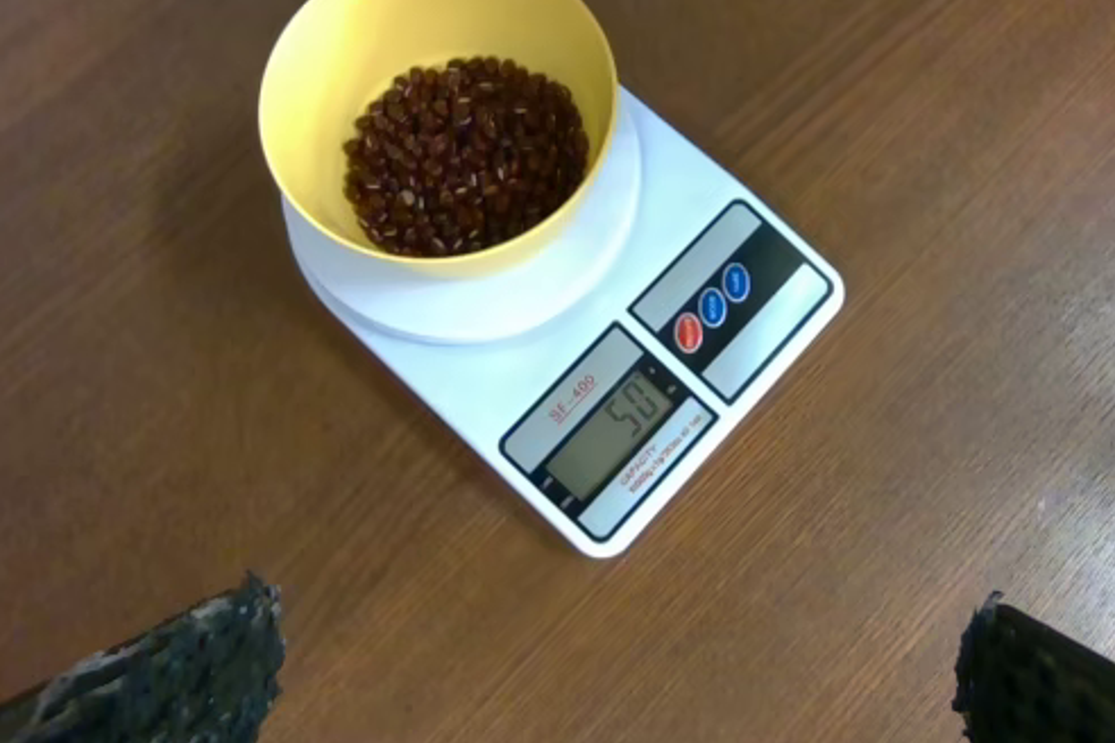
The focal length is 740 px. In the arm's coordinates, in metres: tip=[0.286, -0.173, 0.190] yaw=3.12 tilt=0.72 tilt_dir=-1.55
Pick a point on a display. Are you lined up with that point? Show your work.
Display: pixel (633, 411)
Where the gripper would land, going straight down: (641, 597)
Gap right in the picture ≈ -0.004 m
Gap up in the picture ≈ 0.070 m
Picture right, in the arm's axes = (cos(yaw), sin(yaw)) = (cos(3.12), sin(3.12)) = (-1.000, 0.022)
Picture up, in the arm's axes = (-sin(yaw), cos(yaw)) = (-0.022, -1.000)
Move = gap right × picture right + gap up × picture up = -0.004 × (-1.000, 0.022) + 0.070 × (-0.022, -1.000) = (0.002, -0.070) m
New position = tip + move = (0.286, -0.173) + (0.002, -0.070) = (0.288, -0.243) m
Distance to move = √(0.002² + (-0.070)²) = 0.070 m
Lined up (within 0.02 m)? 0.070 ≥ 0.02, so no
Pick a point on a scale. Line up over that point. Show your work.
Scale: pixel (592, 361)
Where the gripper would land, going straight down: (641, 597)
Gap right in the picture ≈ -0.019 m
Gap up in the picture ≈ 0.089 m
Picture right, in the arm's axes = (cos(yaw), sin(yaw)) = (cos(3.12), sin(3.12)) = (-1.000, 0.022)
Picture up, in the arm's axes = (-sin(yaw), cos(yaw)) = (-0.022, -1.000)
Move = gap right × picture right + gap up × picture up = -0.019 × (-1.000, 0.022) + 0.089 × (-0.022, -1.000) = (0.017, -0.089) m
New position = tip + move = (0.286, -0.173) + (0.017, -0.089) = (0.303, -0.262) m
Distance to move = √(0.017² + (-0.089)²) = 0.091 m
Lined up before the move (within 0.02 m)? 0.091 ≥ 0.02, so no
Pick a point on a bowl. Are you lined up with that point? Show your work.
Bowl: pixel (390, 21)
Where the gripper would land, going straight down: (641, 597)
Gap right in the picture ≈ -0.094 m
Gap up in the picture ≈ 0.207 m
Picture right, in the arm's axes = (cos(yaw), sin(yaw)) = (cos(3.12), sin(3.12)) = (-1.000, 0.022)
Picture up, in the arm's axes = (-sin(yaw), cos(yaw)) = (-0.022, -1.000)
Move = gap right × picture right + gap up × picture up = -0.094 × (-1.000, 0.022) + 0.207 × (-0.022, -1.000) = (0.089, -0.209) m
New position = tip + move = (0.286, -0.173) + (0.089, -0.209) = (0.375, -0.382) m
Distance to move = √(0.089² + (-0.209)²) = 0.227 m
Lined up (within 0.02 m)? 0.227 ≥ 0.02, so no
